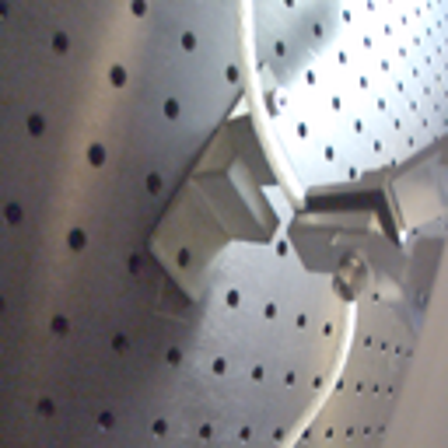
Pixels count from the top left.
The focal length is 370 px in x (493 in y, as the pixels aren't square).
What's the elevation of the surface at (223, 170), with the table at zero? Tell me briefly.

It's 1.0in up.

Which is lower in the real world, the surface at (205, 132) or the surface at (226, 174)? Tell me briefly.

The surface at (205, 132) is lower.

